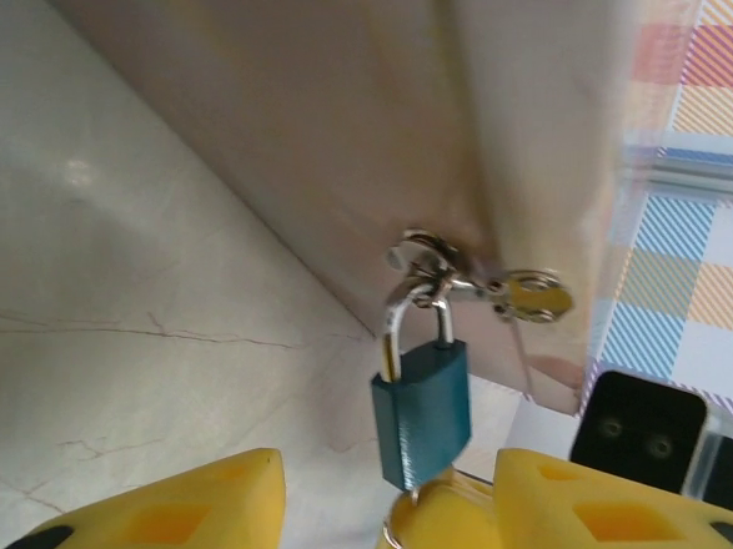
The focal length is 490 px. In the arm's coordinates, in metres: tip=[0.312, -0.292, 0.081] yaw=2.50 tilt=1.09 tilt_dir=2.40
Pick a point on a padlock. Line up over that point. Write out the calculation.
Padlock: pixel (421, 412)
Going straight down, the gripper lands at: (162, 376)
Gap right in the image ≈ 0.012 m
Gap up in the image ≈ 0.006 m (as if seen from straight overhead; perspective puts the point's pixel below the landing spot)
Image right, in the arm's axes = (cos(yaw), sin(yaw)) = (cos(2.50), sin(2.50)) = (-0.801, 0.598)
Image up, in the arm's axes = (-sin(yaw), cos(yaw)) = (-0.598, -0.801)
Move = gap right × image right + gap up × image up = 0.012 × (-0.801, 0.598) + 0.006 × (-0.598, -0.801) = (-0.013, 0.002) m
Target = tip + move = (0.312, -0.292) + (-0.013, 0.002) = (0.299, -0.290) m
Distance to move = √((-0.013)² + 0.002²) = 0.013 m
Lined up to begin with (within 0.02 m)? 0.013 < 0.02, so yes
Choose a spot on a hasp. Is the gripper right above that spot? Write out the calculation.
Hasp: pixel (423, 256)
Going straight down, the gripper lands at: (162, 376)
Gap right in the image ≈ 0.025 m
Gap up in the image ≈ 0.033 m
Image right, in the arm's axes = (cos(yaw), sin(yaw)) = (cos(2.50), sin(2.50)) = (-0.801, 0.598)
Image up, in the arm's axes = (-sin(yaw), cos(yaw)) = (-0.598, -0.801)
Move = gap right × image right + gap up × image up = 0.025 × (-0.801, 0.598) + 0.033 × (-0.598, -0.801) = (-0.040, -0.011) m
Target = tip + move = (0.312, -0.292) + (-0.040, -0.011) = (0.272, -0.303) m
Distance to move = √((-0.040)² + (-0.011)²) = 0.041 m
Lined up (within 0.02 m)? 0.041 ≥ 0.02, so no
